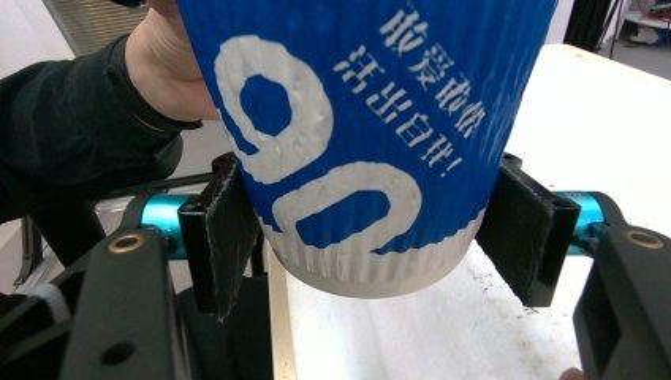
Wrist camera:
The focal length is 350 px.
| the spot at pixel (x=418, y=330) observed depth (mm) | 232 |
| the spot at pixel (x=198, y=363) depth value (mm) | 325 |
| the spot at pixel (x=242, y=360) camera range (mm) | 326 |
| lens-to-spot at pixel (x=644, y=121) distance (mm) | 398 |
| direct distance the spot at pixel (x=418, y=330)–the spot at pixel (x=198, y=363) (mm) | 220 |
| shallower of the spot at pixel (x=68, y=84) and the spot at pixel (x=421, y=178) | spot at pixel (x=421, y=178) |
| the spot at pixel (x=401, y=217) camera distance (mm) | 75 |
| measured distance the spot at pixel (x=421, y=178) to the spot at pixel (x=242, y=360) (mm) | 323 |
